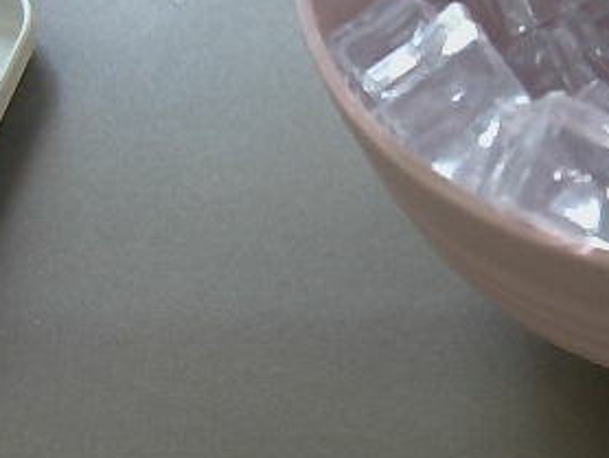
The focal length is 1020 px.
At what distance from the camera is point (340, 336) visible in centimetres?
27.5

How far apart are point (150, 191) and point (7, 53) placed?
0.09 meters

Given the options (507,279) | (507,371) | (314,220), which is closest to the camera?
(507,279)

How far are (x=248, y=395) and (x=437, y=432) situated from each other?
0.170 feet

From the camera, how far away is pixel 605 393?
9.74 inches

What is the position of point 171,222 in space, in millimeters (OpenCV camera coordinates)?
(-40, -2, 314)

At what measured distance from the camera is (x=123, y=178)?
0.33m

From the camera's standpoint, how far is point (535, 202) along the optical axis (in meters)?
0.17

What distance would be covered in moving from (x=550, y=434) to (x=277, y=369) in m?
0.07

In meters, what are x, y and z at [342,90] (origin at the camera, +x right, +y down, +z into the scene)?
(0.007, -0.026, 0.192)

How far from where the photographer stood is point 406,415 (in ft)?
0.84

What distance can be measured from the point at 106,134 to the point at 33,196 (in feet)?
0.10

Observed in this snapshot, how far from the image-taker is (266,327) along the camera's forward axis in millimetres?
283

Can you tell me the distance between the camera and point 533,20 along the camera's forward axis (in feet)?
0.82

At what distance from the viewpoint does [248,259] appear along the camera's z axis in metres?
0.30

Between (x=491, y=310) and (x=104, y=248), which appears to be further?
(x=104, y=248)

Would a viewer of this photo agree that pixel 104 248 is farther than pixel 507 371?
Yes

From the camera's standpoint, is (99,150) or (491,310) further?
(99,150)

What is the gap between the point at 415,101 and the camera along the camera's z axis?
0.19 m

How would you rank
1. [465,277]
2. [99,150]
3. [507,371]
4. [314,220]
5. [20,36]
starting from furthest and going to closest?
[20,36] > [99,150] > [314,220] > [507,371] > [465,277]

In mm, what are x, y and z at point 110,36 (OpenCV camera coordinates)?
(-68, -68, 376)

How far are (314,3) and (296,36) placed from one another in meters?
0.14

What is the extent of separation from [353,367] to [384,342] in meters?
0.01
